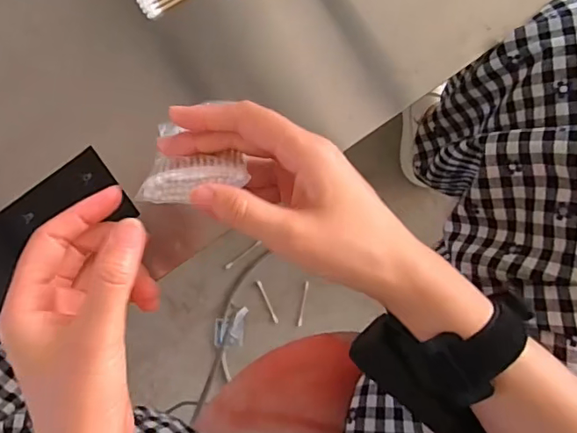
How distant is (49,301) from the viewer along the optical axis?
26.4cm

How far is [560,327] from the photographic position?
312 mm

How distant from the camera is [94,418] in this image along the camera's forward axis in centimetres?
24.4

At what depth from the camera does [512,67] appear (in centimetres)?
34.0

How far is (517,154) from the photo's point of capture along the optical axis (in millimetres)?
322

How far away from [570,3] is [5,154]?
16.33 inches

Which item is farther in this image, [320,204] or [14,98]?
[14,98]

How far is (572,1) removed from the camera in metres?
0.33

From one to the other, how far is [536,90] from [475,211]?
0.291 ft

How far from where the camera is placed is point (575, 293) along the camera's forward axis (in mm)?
307

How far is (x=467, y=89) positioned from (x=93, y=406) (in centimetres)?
31.5

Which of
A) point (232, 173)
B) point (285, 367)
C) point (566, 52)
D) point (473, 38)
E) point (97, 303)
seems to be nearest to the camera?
point (97, 303)

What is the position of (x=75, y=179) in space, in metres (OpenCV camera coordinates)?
(-0.152, -0.027, 0.362)

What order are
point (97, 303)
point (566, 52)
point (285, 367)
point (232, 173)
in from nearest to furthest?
point (97, 303), point (232, 173), point (566, 52), point (285, 367)

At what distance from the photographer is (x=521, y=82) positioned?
0.33 metres

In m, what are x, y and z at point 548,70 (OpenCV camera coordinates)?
(0.165, -0.093, 0.318)

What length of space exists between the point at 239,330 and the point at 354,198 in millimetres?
659

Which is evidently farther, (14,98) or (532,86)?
(14,98)

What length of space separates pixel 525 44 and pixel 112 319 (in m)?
0.30

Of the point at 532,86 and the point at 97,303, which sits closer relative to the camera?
the point at 97,303

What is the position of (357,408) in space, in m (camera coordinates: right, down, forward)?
(0.049, 0.133, 0.380)

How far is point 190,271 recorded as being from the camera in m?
0.85

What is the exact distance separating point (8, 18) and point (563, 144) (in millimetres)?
386
